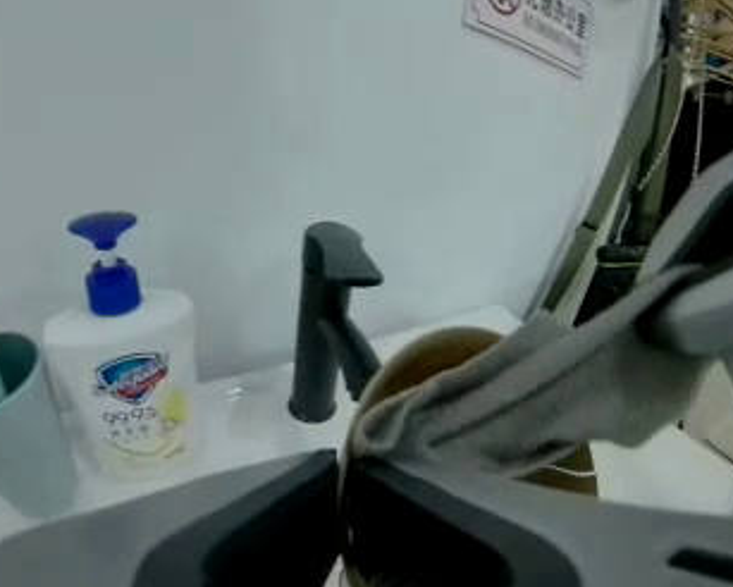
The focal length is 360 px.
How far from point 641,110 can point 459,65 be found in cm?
38.6

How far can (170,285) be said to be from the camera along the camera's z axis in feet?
0.970

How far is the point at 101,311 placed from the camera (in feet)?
0.574

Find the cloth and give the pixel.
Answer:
(543, 375)

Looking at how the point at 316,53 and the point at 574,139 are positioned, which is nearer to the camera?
the point at 316,53

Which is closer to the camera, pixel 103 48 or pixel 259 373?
pixel 103 48

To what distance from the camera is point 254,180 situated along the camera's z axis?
29.7cm

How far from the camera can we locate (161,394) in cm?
20.9

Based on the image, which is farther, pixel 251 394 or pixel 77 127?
pixel 251 394

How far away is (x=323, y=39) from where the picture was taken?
27.0 cm

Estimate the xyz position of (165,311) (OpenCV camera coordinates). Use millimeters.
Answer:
(-123, 12, 203)

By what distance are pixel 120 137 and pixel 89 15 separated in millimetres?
96

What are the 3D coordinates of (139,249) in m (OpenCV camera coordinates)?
(-0.191, -0.036, 0.269)

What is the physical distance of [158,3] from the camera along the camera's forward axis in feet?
0.638

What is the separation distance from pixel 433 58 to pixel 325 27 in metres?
0.123

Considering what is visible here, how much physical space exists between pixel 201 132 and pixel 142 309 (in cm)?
15.4

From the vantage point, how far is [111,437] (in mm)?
200

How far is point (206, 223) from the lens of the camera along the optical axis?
290mm
